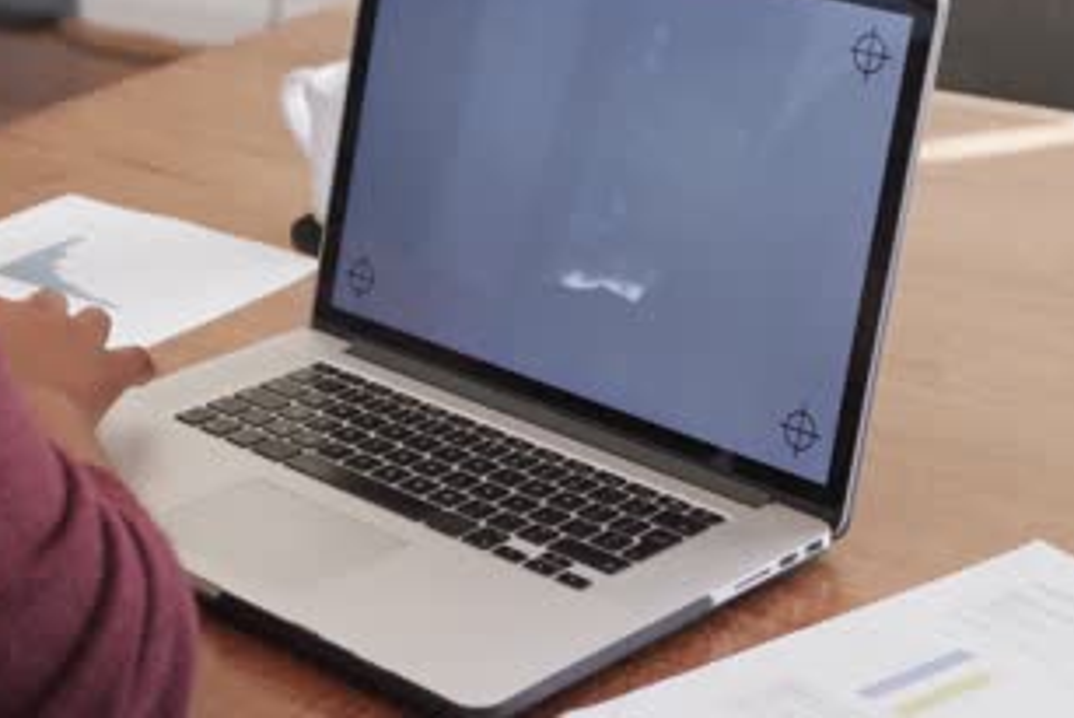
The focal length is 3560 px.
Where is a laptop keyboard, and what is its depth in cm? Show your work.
Pixel: (456, 478)
Edge pixels: (183, 415), (708, 527)
Apparent span = sqrt((708 - 183)^2 + (527 - 415)^2) = 537 px
Physical span: about 24.0 cm
Depth = focal length * physical span / apparent span = 3560 * 24.0 / 537 = 159.1 cm
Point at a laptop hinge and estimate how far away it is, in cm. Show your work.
Pixel: (561, 425)
Edge pixels: (351, 344), (767, 502)
Apparent span = sqrt((767 - 351)^2 + (502 - 344)^2) = 445 px
Physical span: about 20.5 cm
Depth = focal length * physical span / apparent span = 3560 * 20.5 / 445 = 164.0 cm
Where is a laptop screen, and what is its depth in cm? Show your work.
Pixel: (620, 180)
Edge pixels: (369, 33), (858, 313)
Apparent span = sqrt((858 - 369)^2 + (313 - 33)^2) = 563 px
Physical span: about 25.7 cm
Depth = focal length * physical span / apparent span = 3560 * 25.7 / 563 = 162.5 cm
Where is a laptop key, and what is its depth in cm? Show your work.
Pixel: (369, 488)
Edge pixels: (292, 460), (449, 523)
Apparent span = sqrt((449 - 292)^2 + (523 - 460)^2) = 169 px
Physical span: about 7.6 cm
Depth = focal length * physical span / apparent span = 3560 * 7.6 / 169 = 160.1 cm
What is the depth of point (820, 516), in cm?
155.4
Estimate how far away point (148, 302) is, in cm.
182.4
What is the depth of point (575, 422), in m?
1.632
